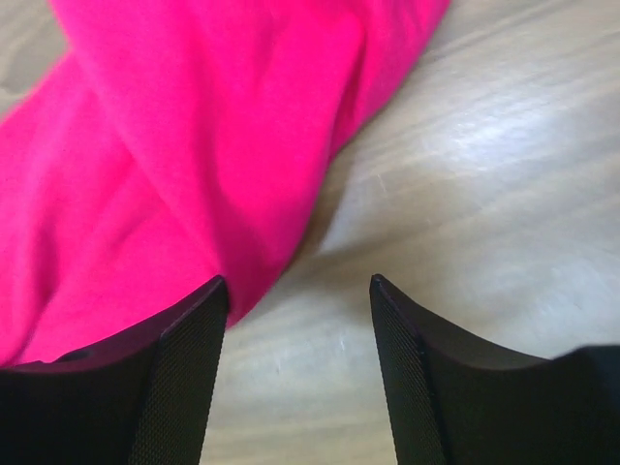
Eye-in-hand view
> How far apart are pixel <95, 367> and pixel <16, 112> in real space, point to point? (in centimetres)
~21.5 cm
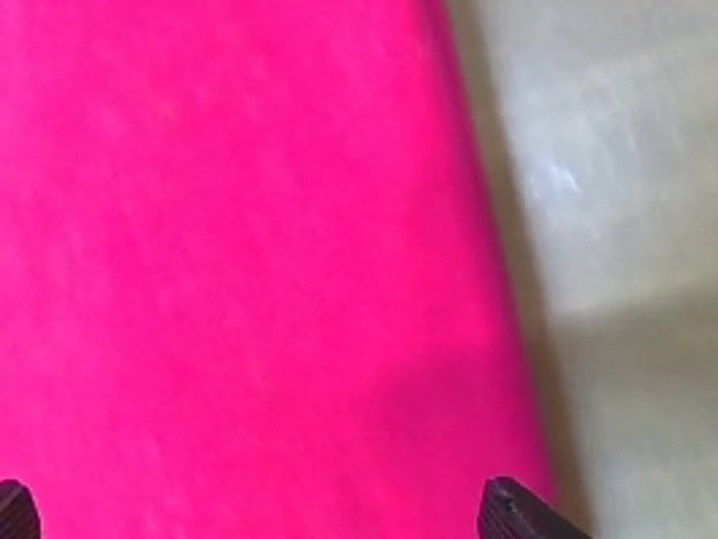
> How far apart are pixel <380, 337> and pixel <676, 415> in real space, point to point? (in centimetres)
~5.8 cm
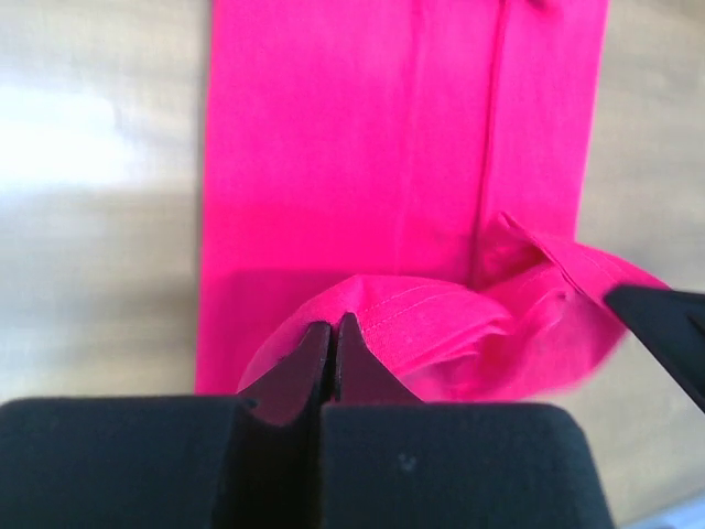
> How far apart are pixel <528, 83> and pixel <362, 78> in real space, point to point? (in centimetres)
~11.4 cm
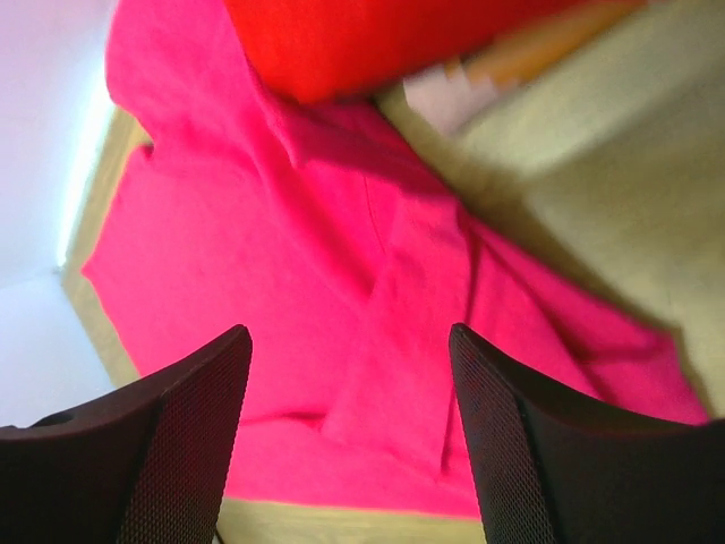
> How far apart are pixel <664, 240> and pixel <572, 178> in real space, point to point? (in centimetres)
~3.9 cm
